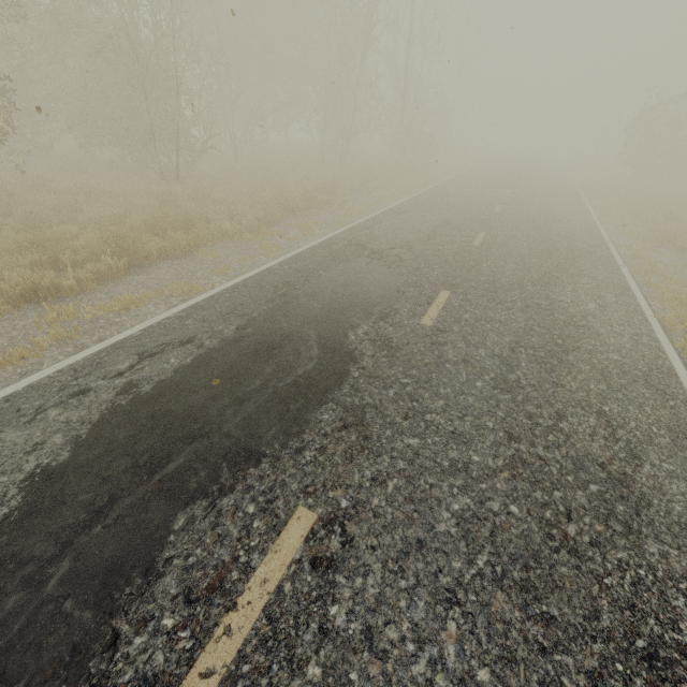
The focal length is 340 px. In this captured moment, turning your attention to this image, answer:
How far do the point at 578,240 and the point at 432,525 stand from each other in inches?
440

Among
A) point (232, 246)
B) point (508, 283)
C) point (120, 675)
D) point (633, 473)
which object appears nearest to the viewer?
point (120, 675)

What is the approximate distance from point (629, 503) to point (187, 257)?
331 inches

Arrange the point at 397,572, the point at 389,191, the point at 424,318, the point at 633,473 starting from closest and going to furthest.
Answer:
the point at 397,572, the point at 633,473, the point at 424,318, the point at 389,191

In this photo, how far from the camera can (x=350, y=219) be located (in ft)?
37.6

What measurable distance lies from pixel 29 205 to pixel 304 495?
11003mm

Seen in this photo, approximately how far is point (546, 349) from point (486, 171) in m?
24.4

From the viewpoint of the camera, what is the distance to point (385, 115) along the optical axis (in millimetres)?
28281

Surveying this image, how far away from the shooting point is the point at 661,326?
630 centimetres

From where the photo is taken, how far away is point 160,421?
3447mm

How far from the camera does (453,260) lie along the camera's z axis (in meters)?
8.03

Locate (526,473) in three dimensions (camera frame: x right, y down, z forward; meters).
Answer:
(1.72, 1.23, 3.23)

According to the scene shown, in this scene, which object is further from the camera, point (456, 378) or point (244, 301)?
point (244, 301)

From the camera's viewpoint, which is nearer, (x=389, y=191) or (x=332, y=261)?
(x=332, y=261)

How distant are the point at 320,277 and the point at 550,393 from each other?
437cm

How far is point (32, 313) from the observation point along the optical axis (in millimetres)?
5375

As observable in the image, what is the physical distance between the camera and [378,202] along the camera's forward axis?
14.0 metres

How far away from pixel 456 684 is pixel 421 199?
49.4ft

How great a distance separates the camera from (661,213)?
15.4 meters

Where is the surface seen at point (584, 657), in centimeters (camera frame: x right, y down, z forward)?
(150, 196, 214)

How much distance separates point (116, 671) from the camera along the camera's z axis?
1911 mm

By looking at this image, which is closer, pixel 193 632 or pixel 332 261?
pixel 193 632
